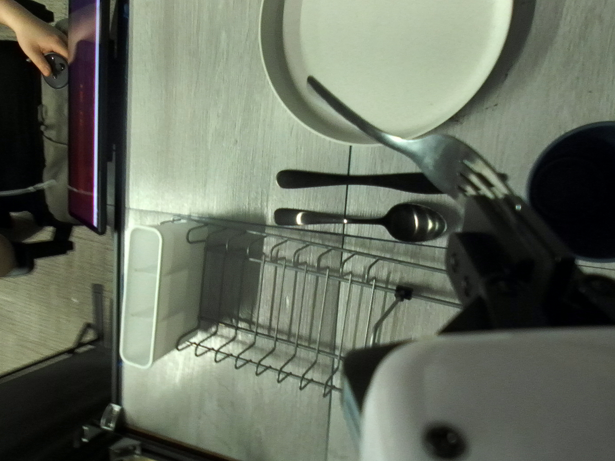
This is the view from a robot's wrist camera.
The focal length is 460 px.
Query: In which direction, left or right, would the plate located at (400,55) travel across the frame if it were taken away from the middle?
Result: right
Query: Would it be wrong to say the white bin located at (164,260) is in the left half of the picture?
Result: no
